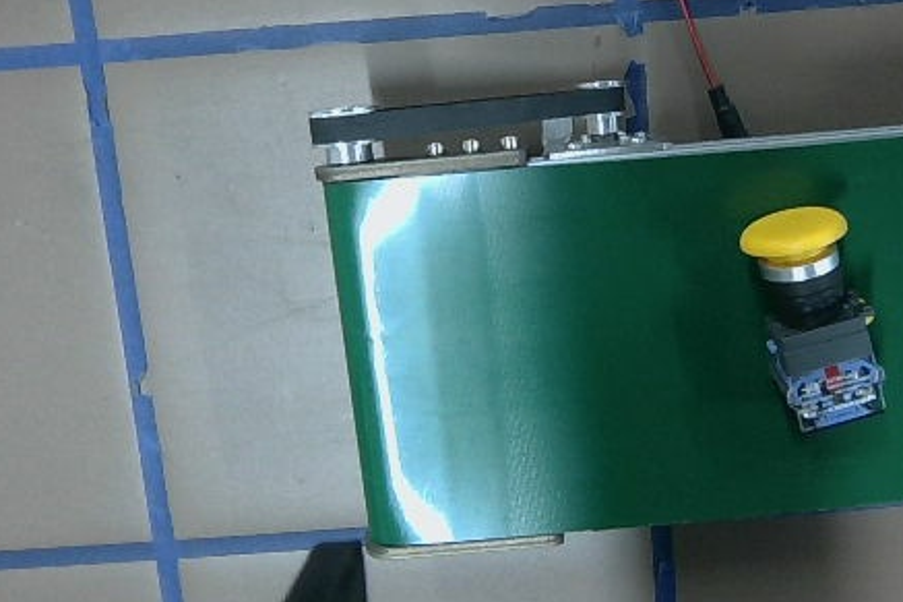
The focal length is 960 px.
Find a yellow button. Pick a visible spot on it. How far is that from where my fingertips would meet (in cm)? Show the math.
Where the fingertips would meet: at (650, 556), depth ≈ 16.0 cm
Yellow button: at (788, 238), depth ≈ 35.0 cm
Forward = object depth - fingertip depth = 35.0 - 16.0 = 19.0 cm
Right of the fingertips ≈ 6.5 cm
Down from the fingertips ≈ -4.8 cm
Distance = √(forward² + right² + down²) = √(19.0² + 6.5² + (-4.8)²) = 20.6 cm
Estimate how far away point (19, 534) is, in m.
0.46
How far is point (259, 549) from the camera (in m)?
0.46
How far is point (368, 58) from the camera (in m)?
0.42
